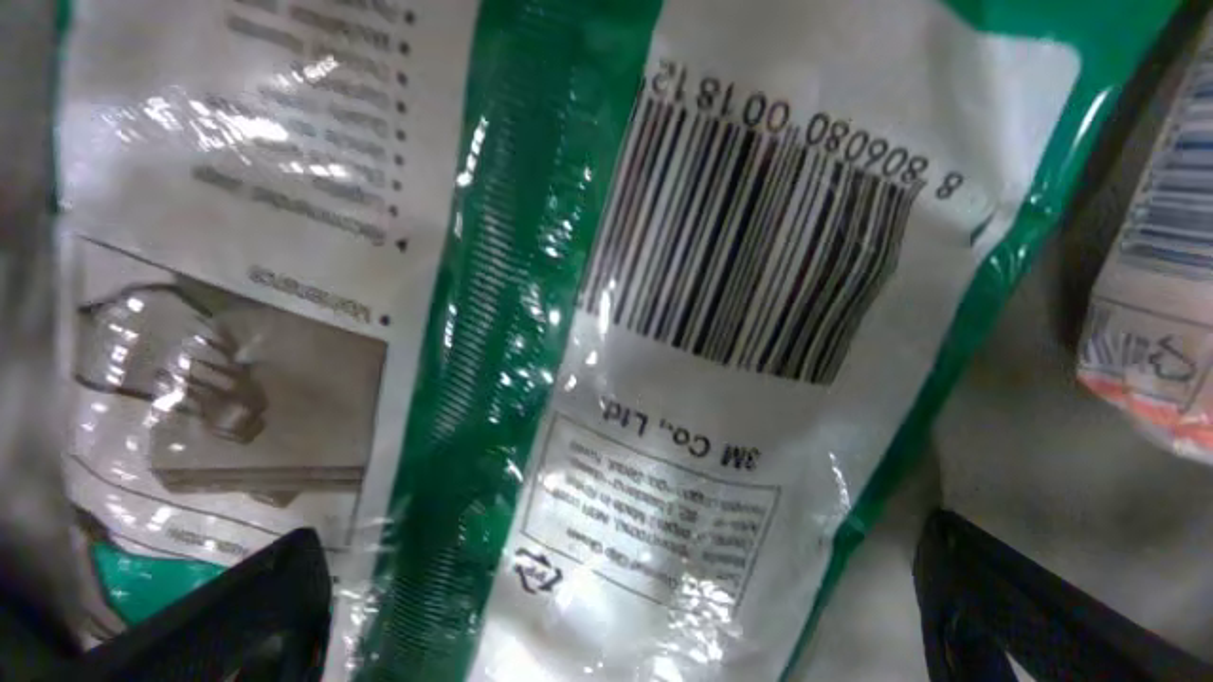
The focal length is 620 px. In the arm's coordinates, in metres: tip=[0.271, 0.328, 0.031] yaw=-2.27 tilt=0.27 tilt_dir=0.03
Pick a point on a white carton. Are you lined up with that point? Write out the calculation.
White carton: at (1157, 341)
Spot straight below the gripper: (603, 561)
Gap right in the image: about 0.065 m
Gap up in the image: about 0.040 m
Image right, in the arm's axes = (cos(yaw), sin(yaw)) = (cos(-2.27), sin(-2.27)) = (-0.644, -0.765)
Image up, in the arm's axes = (-sin(yaw), cos(yaw)) = (0.765, -0.644)
Move = gap right * image right + gap up * image up = 0.065 * (-0.644, -0.765) + 0.040 * (0.765, -0.644) = (-0.011, -0.075) m
New position = tip + move = (0.271, 0.328) + (-0.011, -0.075) = (0.260, 0.253) m
Distance to move = sqrt((-0.011)^2 + (-0.075)^2) = 0.076 m
Lined up (within 0.02 m)? 0.076 >= 0.02, so no
